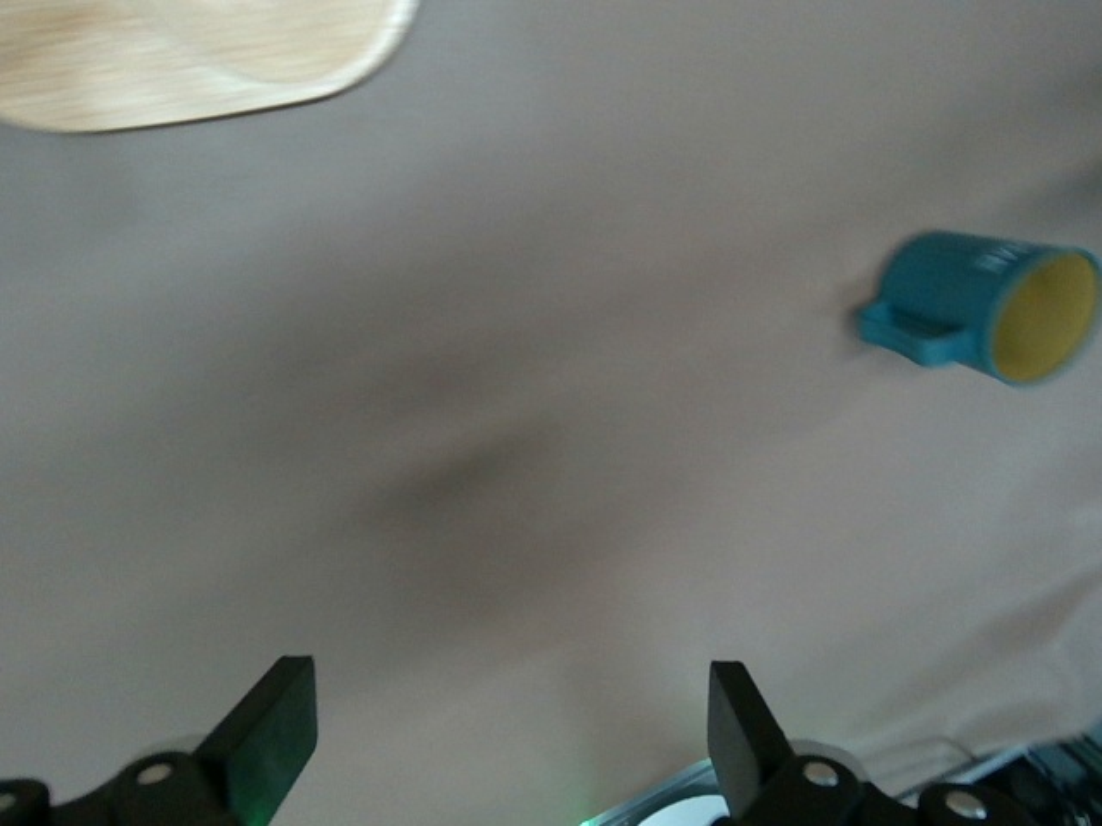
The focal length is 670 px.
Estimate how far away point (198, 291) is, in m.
0.330
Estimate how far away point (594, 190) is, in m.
0.365
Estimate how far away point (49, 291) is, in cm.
31.2
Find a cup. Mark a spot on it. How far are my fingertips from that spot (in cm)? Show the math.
Where the fingertips would meet: pixel (514, 672), depth ≈ 16.4 cm
Cup: pixel (992, 331), depth ≈ 36.9 cm
Ahead = object depth - fingertip depth = 36.9 - 16.4 = 20.5 cm
Right of the fingertips ≈ 25.3 cm
Down from the fingertips ≈ -11.2 cm
Straight-line distance = √(ahead² + right² + down²) = √(20.5² + 25.3² + (-11.2)²) = 34.4 cm
